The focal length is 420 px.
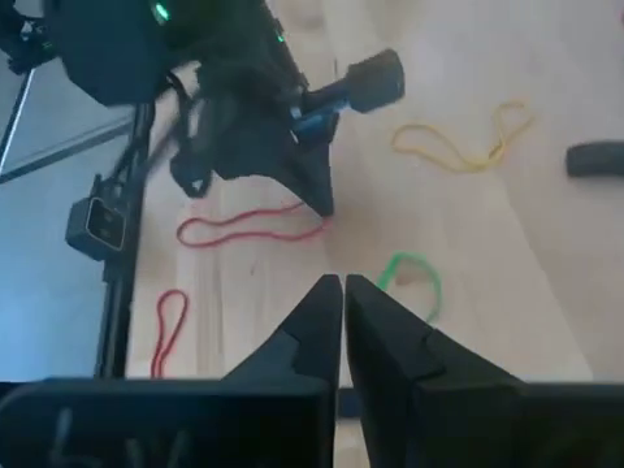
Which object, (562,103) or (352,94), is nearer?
(352,94)

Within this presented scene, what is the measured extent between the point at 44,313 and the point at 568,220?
5.649 ft

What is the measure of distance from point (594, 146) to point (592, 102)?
0.06 meters

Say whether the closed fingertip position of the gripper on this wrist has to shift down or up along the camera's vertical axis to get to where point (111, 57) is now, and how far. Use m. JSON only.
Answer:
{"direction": "up", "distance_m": 0.101}

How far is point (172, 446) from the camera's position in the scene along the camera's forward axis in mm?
36

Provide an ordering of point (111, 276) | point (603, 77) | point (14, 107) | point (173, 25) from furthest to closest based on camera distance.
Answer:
1. point (14, 107)
2. point (111, 276)
3. point (603, 77)
4. point (173, 25)

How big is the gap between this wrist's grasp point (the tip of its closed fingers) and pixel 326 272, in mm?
221

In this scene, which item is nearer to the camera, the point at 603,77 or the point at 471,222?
the point at 471,222

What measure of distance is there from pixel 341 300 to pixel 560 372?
0.22 metres

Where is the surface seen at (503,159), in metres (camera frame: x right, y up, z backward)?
(0.147, 0.057, -0.328)

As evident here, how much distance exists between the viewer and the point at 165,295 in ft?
1.22

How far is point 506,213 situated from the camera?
306 millimetres

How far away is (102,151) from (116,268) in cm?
173.7

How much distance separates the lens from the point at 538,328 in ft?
0.87

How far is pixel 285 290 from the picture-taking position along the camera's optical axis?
0.34m

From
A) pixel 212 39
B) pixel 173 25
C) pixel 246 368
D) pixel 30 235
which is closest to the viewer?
pixel 246 368

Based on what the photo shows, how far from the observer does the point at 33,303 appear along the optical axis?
5.172ft

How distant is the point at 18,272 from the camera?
1695 millimetres

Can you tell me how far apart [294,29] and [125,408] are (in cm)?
53.3

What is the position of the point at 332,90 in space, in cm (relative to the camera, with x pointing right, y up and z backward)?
(1.3, 9.2, -27.2)

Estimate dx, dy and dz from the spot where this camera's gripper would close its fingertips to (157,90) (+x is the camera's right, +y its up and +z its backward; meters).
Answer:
(-0.085, 0.090, -0.101)

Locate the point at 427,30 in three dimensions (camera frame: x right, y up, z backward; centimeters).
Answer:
(11.5, 20.4, -42.5)

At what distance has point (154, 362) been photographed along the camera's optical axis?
0.34 m

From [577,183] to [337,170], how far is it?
0.597ft

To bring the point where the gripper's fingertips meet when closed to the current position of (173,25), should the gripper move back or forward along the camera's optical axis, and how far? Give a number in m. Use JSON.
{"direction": "forward", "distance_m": 0.095}

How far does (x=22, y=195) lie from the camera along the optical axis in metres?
1.95

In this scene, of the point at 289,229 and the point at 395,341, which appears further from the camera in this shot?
the point at 289,229
